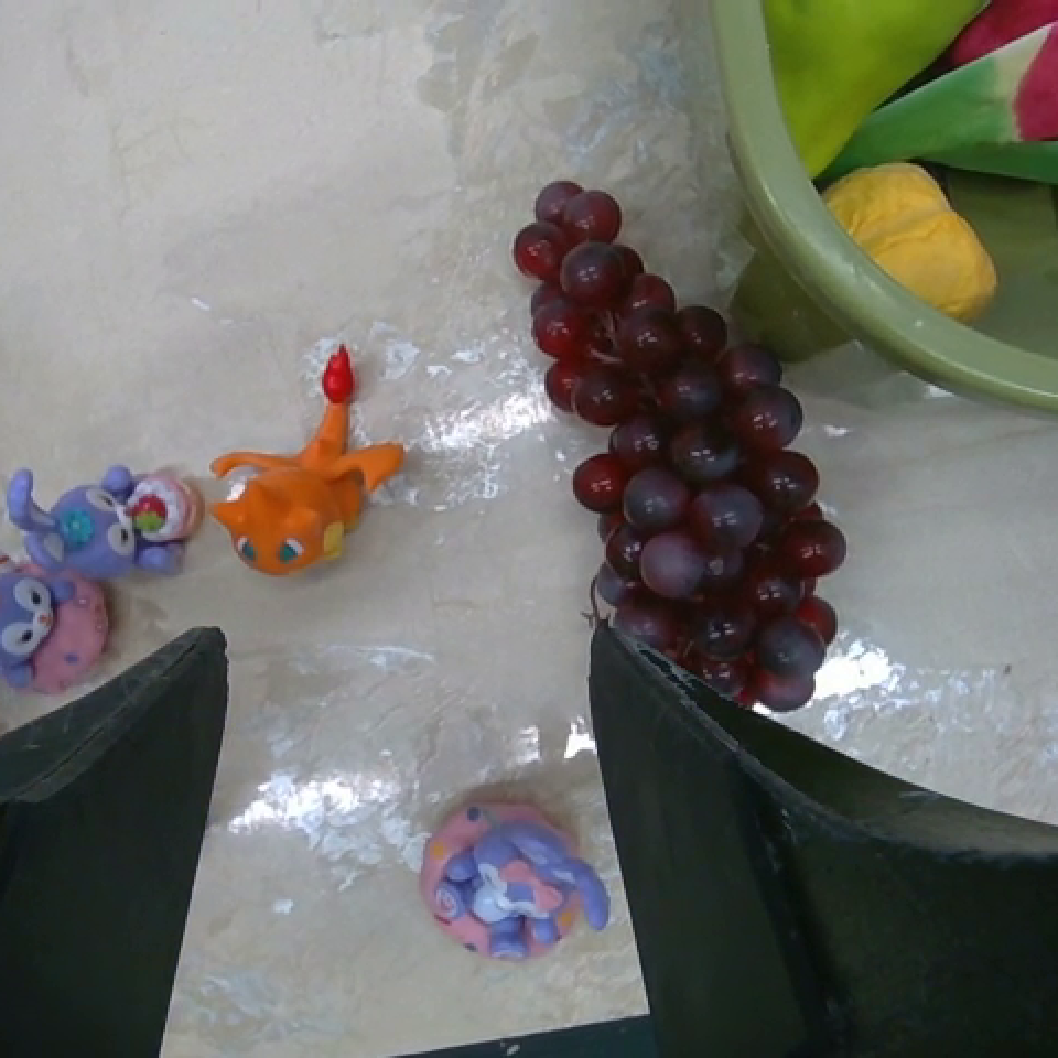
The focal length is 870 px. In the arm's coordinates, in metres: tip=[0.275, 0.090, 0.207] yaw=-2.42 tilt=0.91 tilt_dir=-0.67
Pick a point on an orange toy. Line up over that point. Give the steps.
Orange toy: pixel (294, 516)
Going straight down, the gripper lands at: (520, 595)
Error right in the image ~ -0.071 m
Error up in the image ~ 0.029 m
Image right, in the arm's axes = (cos(yaw), sin(yaw)) = (cos(-2.42), sin(-2.42)) = (-0.751, -0.661)
Image up, in the arm's axes = (-sin(yaw), cos(yaw)) = (0.661, -0.751)
Move = error right * image right + error up * image up = -0.071 * (-0.751, -0.661) + 0.029 * (0.661, -0.751) = (0.072, 0.025) m
Goal = tip + move = (0.275, 0.090) + (0.072, 0.025) = (0.347, 0.115) m
Distance to move = sqrt(0.072**2 + 0.025**2) = 0.076 m
Lined up before moving (within 0.02 m)? 0.076 >= 0.02, so no
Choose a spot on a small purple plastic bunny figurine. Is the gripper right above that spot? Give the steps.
Small purple plastic bunny figurine: pixel (89, 538)
Going straight down, the gripper lands at: (520, 595)
Error right in the image ~ -0.150 m
Error up in the image ~ 0.022 m
Image right, in the arm's axes = (cos(yaw), sin(yaw)) = (cos(-2.42), sin(-2.42)) = (-0.751, -0.661)
Image up, in the arm's axes = (-sin(yaw), cos(yaw)) = (0.661, -0.751)
Move = error right * image right + error up * image up = -0.150 * (-0.751, -0.661) + 0.022 * (0.661, -0.751) = (0.127, 0.083) m
Goal = tip + move = (0.275, 0.090) + (0.127, 0.083) = (0.402, 0.173) m
Distance to move = sqrt(0.127**2 + 0.083**2) = 0.152 m
Lined up (within 0.02 m)? 0.152 >= 0.02, so no
